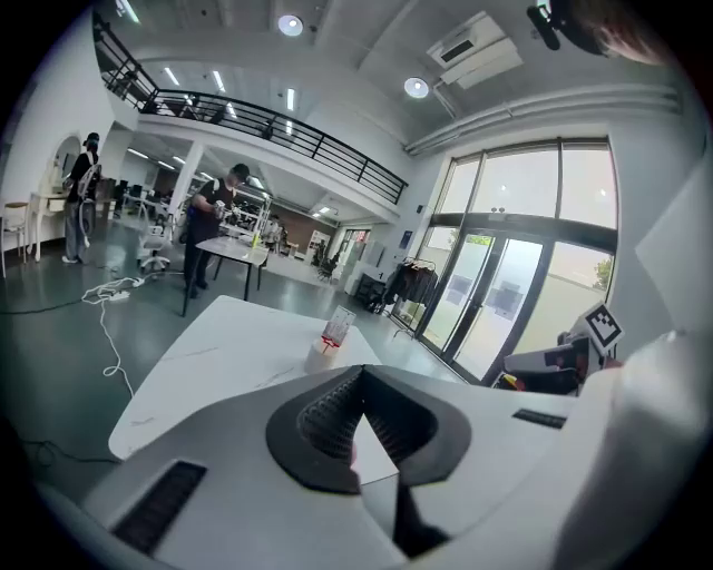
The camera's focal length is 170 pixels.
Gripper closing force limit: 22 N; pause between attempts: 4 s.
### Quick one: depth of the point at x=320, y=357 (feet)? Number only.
1.4

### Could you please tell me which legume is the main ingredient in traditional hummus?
Chickpeas

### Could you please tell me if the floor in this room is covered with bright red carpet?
No, the floor is a smooth grey-green surface.

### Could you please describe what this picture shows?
A wide fisheye view from a gripper shows its black jaws over a white table holding a small clear and red item on a pale base, in a bright, open workspace with people standing in the background and large glass doors on the right.

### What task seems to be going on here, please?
Handling small tabletop items with a gripper

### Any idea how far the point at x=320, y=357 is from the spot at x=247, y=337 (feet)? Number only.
0.9

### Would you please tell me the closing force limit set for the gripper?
The gripper's closing force limit is 22 N.

